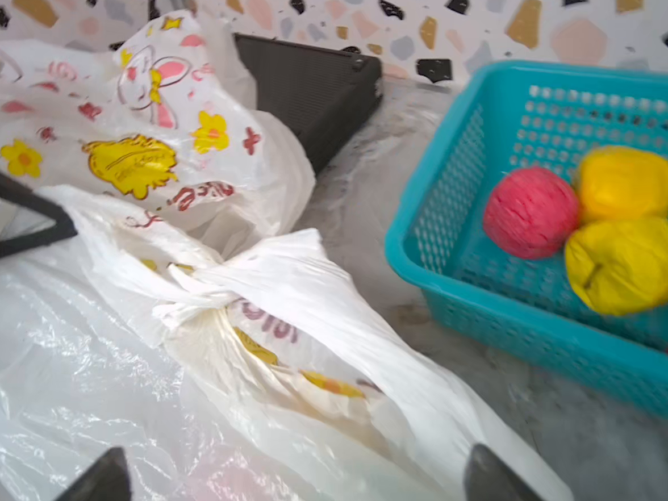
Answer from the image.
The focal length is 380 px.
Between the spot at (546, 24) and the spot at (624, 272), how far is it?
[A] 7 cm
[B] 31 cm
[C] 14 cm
B

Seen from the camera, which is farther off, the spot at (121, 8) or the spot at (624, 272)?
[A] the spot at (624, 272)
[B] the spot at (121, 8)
B

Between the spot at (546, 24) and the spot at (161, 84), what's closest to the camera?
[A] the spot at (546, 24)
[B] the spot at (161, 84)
B

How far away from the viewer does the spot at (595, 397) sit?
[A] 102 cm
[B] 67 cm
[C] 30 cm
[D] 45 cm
C

